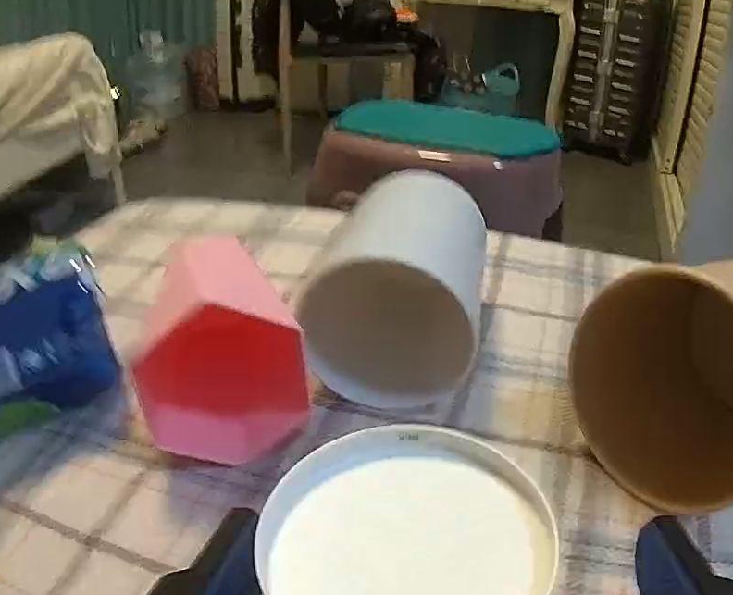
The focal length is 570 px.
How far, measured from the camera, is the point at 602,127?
6.777ft

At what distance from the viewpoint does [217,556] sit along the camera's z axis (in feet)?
0.29

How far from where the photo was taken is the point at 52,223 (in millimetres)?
1658

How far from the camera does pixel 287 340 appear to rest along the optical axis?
19.4 cm

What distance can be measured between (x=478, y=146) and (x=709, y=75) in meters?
1.10

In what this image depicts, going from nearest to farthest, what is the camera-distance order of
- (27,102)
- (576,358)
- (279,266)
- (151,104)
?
(576,358)
(279,266)
(27,102)
(151,104)

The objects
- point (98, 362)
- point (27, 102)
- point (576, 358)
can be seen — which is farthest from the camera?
point (27, 102)

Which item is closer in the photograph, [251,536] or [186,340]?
[251,536]

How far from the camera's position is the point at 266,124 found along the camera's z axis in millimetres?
2522

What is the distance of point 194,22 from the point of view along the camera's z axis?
10.109ft

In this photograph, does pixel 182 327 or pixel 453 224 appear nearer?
pixel 182 327

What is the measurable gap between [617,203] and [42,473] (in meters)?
1.86

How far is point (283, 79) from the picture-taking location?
174.7 centimetres

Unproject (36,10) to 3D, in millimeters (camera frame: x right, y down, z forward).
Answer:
(-1965, -1696, 2608)

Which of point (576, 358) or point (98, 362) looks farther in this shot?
point (98, 362)

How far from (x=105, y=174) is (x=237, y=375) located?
1.69 metres

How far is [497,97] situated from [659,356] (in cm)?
178.3

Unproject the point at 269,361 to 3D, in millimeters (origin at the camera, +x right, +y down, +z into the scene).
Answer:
(-34, 22, 196)

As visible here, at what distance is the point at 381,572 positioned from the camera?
0.09 meters

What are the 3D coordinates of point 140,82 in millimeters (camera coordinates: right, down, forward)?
(-1150, -1081, 2558)

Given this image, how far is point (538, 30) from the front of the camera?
2139mm

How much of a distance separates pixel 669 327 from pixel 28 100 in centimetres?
161.8

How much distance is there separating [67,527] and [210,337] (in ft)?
0.31
